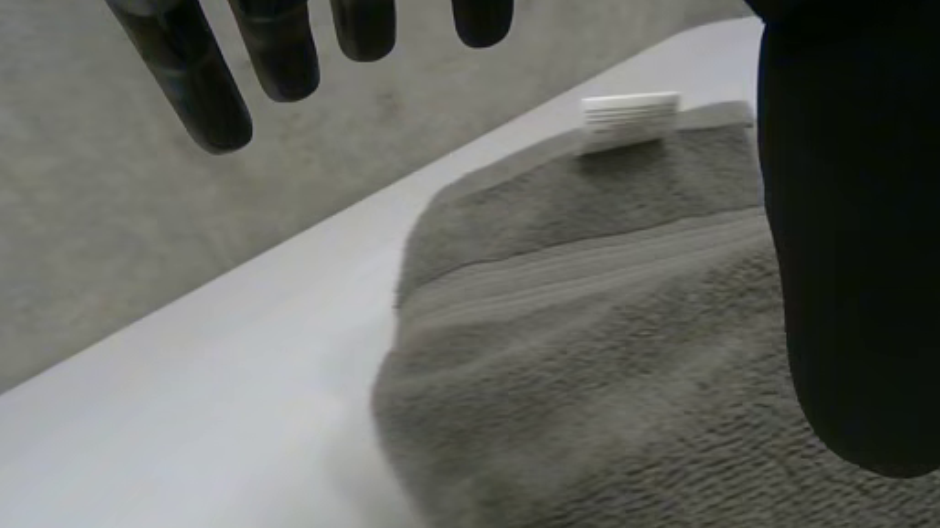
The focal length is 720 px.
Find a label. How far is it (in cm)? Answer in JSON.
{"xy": [630, 116], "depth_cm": 33.2}
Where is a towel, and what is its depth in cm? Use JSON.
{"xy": [692, 501], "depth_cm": 18.9}
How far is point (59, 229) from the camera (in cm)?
56.9
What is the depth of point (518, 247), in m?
0.345
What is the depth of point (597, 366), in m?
0.240
